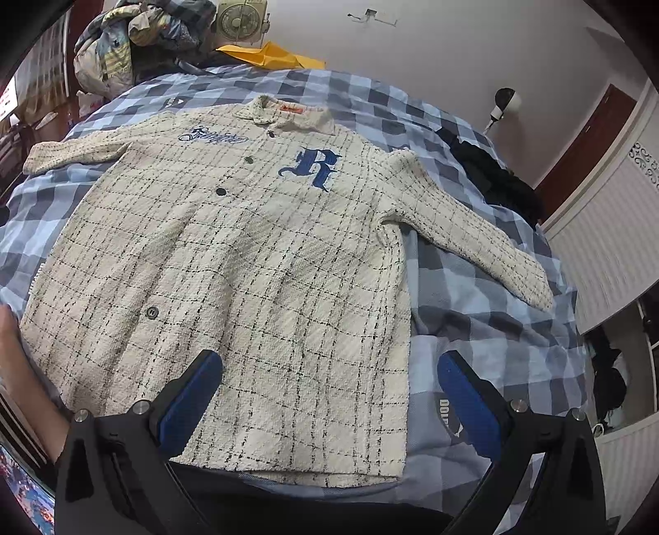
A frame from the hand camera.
- Camera-to-point at (364,303) range?
- Approximately 295 millimeters.
- How far into the scene is the point at (308,77), counting from the camera?
- Maybe 665 millimeters.
- Depth reading at the point at (400,165)?
- Close to 437 millimeters.
